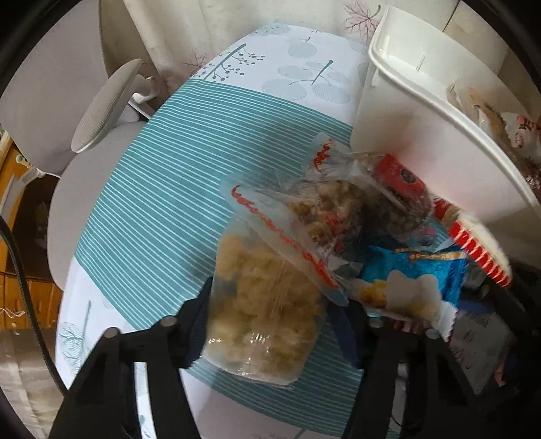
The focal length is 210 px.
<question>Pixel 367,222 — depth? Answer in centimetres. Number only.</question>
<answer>10.2</answer>
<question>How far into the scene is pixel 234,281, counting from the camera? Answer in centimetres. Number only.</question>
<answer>8.9</answer>
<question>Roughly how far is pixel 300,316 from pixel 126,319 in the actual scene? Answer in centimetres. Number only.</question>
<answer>13.6</answer>
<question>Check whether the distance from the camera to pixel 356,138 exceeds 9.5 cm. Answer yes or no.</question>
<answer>Yes.</answer>
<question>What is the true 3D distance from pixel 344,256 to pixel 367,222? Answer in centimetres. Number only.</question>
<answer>2.3</answer>
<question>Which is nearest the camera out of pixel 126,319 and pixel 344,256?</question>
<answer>pixel 344,256</answer>
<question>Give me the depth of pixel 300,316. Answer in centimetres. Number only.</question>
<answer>8.4</answer>
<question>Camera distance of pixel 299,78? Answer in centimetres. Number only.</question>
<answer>16.9</answer>
